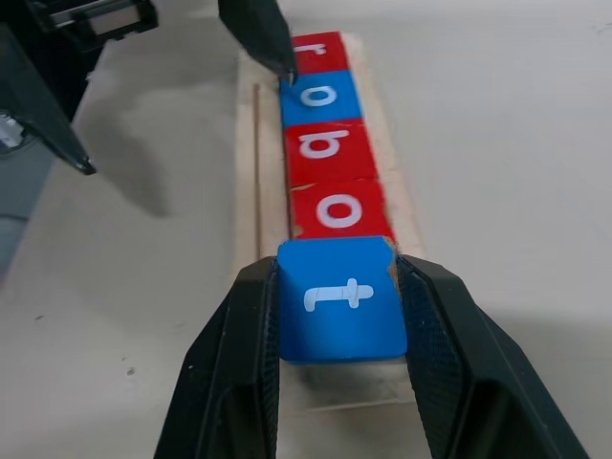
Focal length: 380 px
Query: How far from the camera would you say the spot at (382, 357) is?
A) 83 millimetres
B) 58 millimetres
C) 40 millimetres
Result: A)
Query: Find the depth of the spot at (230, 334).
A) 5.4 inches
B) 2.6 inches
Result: B)
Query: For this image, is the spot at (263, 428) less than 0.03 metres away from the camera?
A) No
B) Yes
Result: A)
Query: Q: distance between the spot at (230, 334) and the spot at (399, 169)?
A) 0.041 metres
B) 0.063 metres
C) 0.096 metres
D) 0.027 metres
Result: C)
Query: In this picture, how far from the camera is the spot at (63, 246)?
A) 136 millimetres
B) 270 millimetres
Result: A)
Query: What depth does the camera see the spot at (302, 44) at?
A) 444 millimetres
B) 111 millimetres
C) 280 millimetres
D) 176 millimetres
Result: D)
